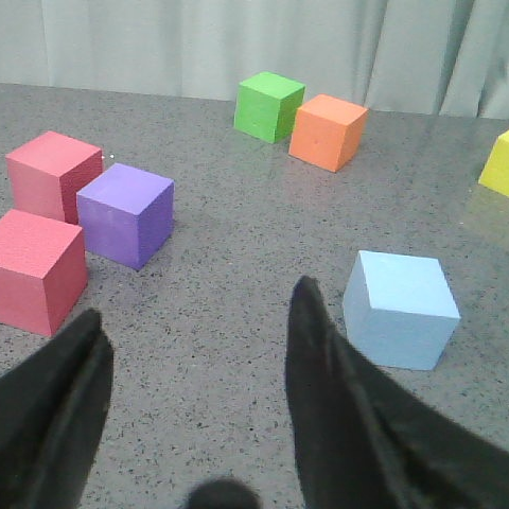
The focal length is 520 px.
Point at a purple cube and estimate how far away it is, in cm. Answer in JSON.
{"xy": [125, 207], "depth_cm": 41.6}
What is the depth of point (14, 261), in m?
0.36
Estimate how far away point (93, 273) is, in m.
0.44
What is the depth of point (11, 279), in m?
0.36
